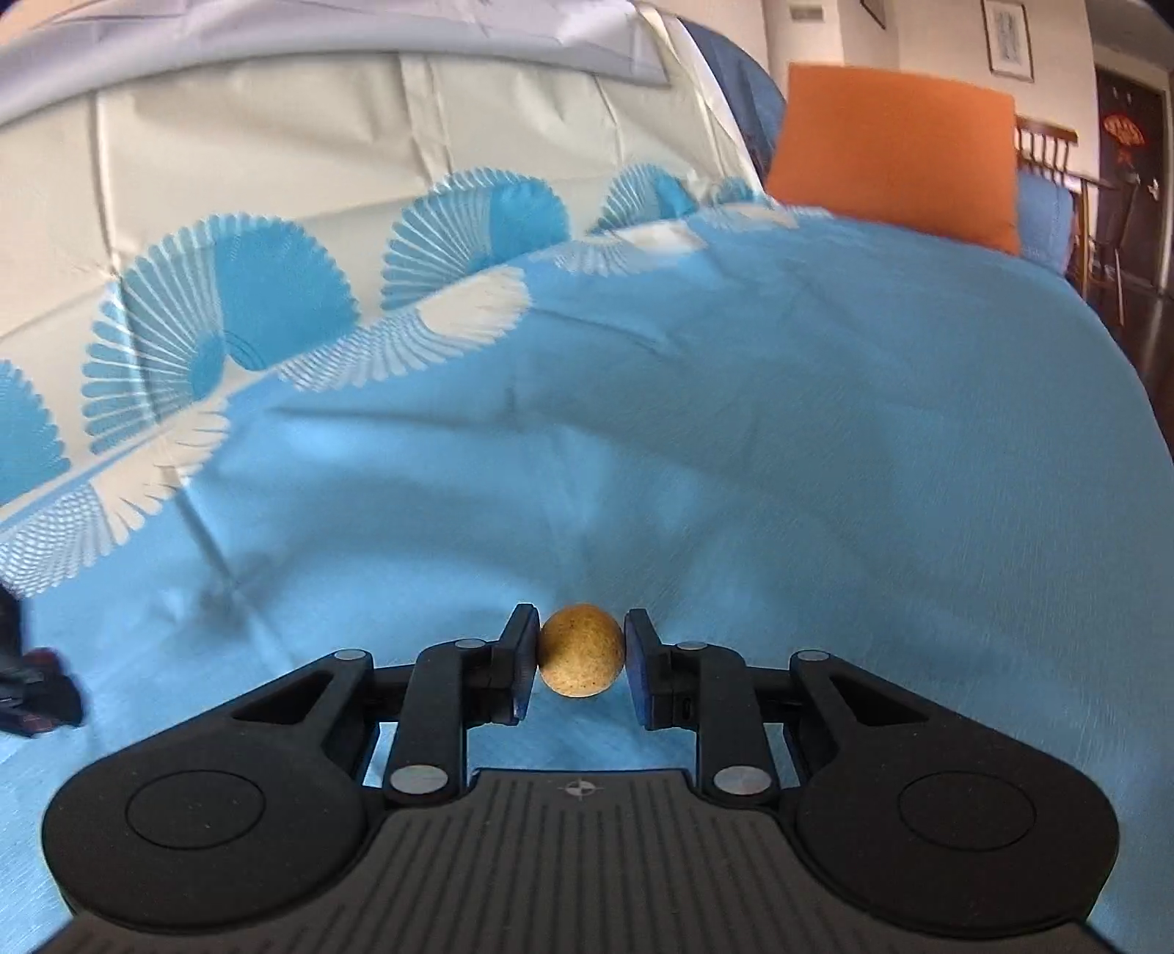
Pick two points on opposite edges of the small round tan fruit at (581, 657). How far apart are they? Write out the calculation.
Physical size ~ 2.2 cm
Opposite edges: (581, 604), (581, 697)
Size in pixels = 697 - 604 = 93 px
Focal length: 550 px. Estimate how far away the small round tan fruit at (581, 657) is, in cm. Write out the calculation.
Distance from the camera = focal length * physical size / size in pixels = 550 * 2.2 / 93 = 13.0 cm
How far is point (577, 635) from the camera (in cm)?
12.4
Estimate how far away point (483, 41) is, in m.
0.461
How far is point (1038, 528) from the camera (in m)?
0.181
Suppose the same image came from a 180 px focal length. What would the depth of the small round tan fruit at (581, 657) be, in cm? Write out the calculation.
Distance from the camera = focal length * physical size / size in pixels = 180 * 2.2 / 93 = 4.3 cm
